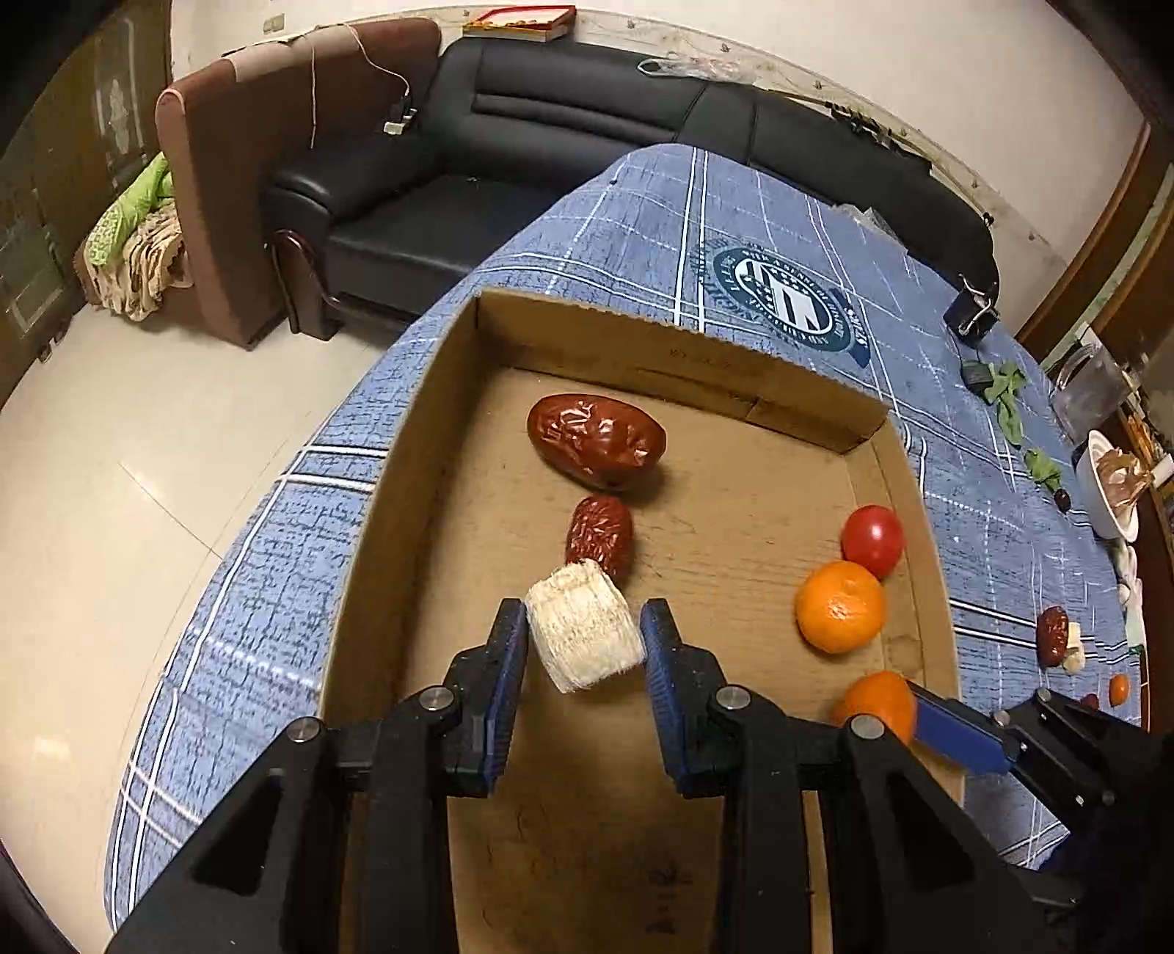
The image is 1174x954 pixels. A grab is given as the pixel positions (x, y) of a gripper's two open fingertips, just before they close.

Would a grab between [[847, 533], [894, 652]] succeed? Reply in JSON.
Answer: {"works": false, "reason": "misses"}

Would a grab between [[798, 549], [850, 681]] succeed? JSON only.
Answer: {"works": true}

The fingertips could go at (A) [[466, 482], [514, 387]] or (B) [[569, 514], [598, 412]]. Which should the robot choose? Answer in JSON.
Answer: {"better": "B", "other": "misses"}

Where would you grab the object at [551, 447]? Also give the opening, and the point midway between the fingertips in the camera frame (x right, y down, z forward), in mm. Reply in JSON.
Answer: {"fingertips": [[504, 406], [679, 489]], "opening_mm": 73, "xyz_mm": [2, -17, 166]}

